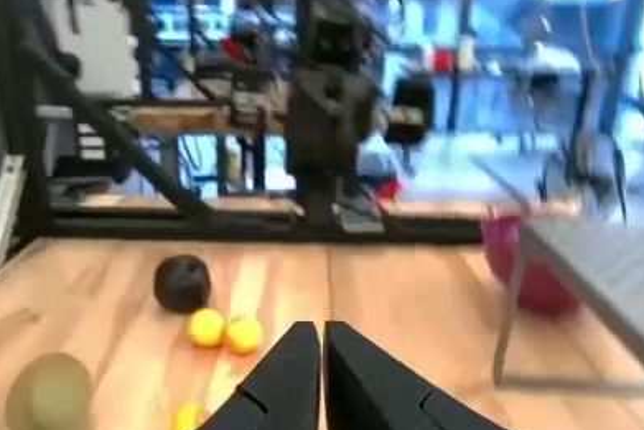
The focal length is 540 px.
Gripper needs to go left or right to reach the dark ball at [182, 272]?
=> Left
How much reach is still needed along the approach axis to get level with the dark ball at [182, 272]? (in cm)
=> 38.2 cm
